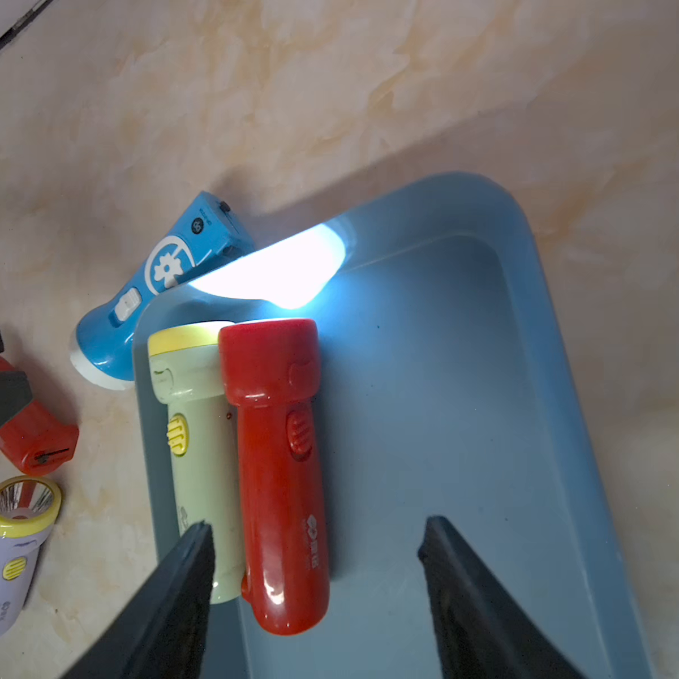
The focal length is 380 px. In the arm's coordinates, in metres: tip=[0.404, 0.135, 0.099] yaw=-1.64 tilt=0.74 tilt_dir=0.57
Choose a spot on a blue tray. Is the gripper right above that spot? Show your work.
Blue tray: at (451, 425)
Going straight down, the gripper lands at: (414, 468)
Gap right in the image ≈ 0.017 m
Gap up in the image ≈ 0.019 m
Image right, in the arm's axes = (cos(yaw), sin(yaw)) = (cos(-1.64), sin(-1.64)) = (-0.069, -0.998)
Image up, in the arm's axes = (-sin(yaw), cos(yaw)) = (0.998, -0.069)
Move = gap right · image right + gap up · image up = 0.017 · (-0.069, -0.998) + 0.019 · (0.998, -0.069) = (0.018, -0.018) m
Target = tip + move = (0.404, 0.135) + (0.018, -0.018) = (0.422, 0.117) m
Distance to move = √(0.018² + (-0.018)²) = 0.025 m
Lined up (within 0.02 m)? 0.025 ≥ 0.02, so no
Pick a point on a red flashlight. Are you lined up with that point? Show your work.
Red flashlight: at (270, 355)
Going straight down, the gripper lands at: (414, 468)
Gap right in the image ≈ -0.048 m
Gap up in the image ≈ 0.047 m
Image right, in the arm's axes = (cos(yaw), sin(yaw)) = (cos(-1.64), sin(-1.64)) = (-0.069, -0.998)
Image up, in the arm's axes = (-sin(yaw), cos(yaw)) = (0.998, -0.069)
Move = gap right · image right + gap up · image up = -0.048 · (-0.069, -0.998) + 0.047 · (0.998, -0.069) = (0.050, 0.045) m
Target = tip + move = (0.404, 0.135) + (0.050, 0.045) = (0.454, 0.180) m
Distance to move = √(0.050² + 0.045²) = 0.067 m
Lined up (within 0.02 m)? 0.067 ≥ 0.02, so no
